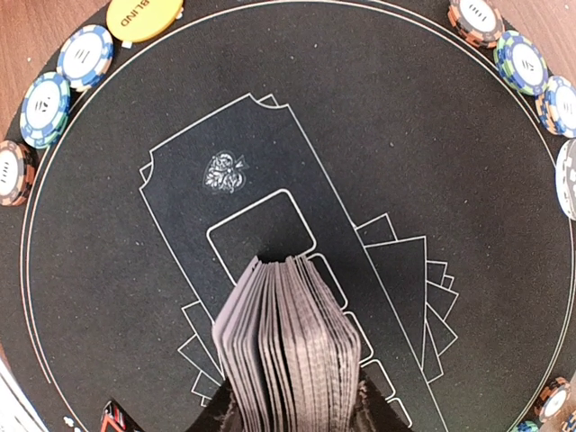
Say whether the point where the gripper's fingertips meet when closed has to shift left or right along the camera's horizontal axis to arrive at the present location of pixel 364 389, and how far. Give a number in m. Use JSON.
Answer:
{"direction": "right", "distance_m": 0.018}

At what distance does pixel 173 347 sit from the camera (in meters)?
0.149

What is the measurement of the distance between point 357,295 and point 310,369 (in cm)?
9.0

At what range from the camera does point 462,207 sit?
150 millimetres

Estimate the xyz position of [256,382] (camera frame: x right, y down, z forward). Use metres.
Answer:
(-0.009, 0.041, 0.066)

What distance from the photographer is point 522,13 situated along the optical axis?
5.80 inches

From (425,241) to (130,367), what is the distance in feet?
0.600

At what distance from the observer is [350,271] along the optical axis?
0.150m

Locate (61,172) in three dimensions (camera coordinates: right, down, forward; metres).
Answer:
(-0.132, -0.023, 0.140)

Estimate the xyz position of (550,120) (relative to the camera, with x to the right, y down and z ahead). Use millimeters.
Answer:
(165, -59, 140)

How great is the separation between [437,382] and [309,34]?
217 millimetres

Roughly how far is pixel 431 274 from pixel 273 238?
8.7 cm

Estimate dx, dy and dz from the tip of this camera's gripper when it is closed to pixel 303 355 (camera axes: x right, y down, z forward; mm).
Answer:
(1, -21, -26)

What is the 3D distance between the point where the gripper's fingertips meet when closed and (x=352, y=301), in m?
0.066

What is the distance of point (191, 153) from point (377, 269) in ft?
0.361

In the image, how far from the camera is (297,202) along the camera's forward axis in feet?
0.481

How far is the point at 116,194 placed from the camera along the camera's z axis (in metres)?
0.142

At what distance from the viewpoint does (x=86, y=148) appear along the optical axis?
0.460 feet

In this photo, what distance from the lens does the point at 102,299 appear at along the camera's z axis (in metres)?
0.145

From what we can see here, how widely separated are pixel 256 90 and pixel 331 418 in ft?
0.459

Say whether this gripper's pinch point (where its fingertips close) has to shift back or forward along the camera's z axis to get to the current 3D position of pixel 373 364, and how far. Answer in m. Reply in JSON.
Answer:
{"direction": "forward", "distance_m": 0.062}

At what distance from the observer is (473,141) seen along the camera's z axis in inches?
5.84
